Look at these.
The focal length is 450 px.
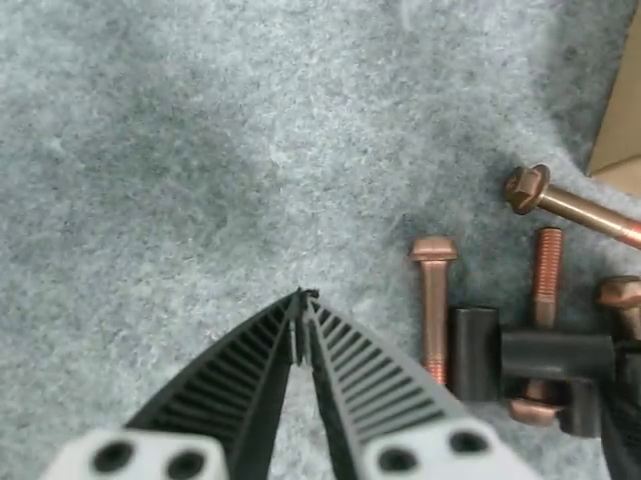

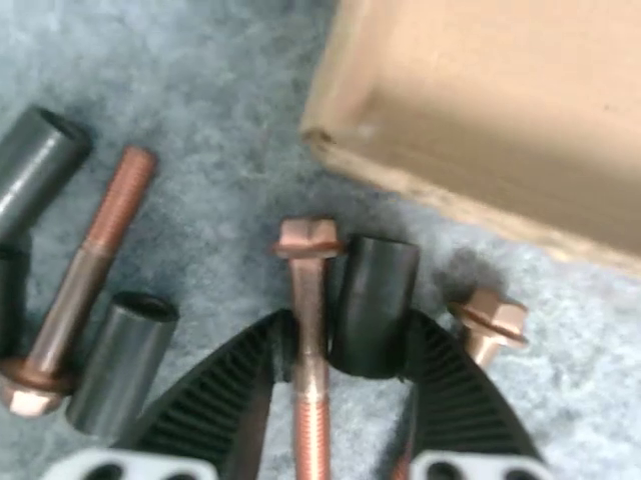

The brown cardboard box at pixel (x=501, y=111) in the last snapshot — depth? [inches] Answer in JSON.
{"answer_in": 4.6}
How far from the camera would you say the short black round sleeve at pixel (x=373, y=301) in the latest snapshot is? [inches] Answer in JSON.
{"answer_in": 4.3}
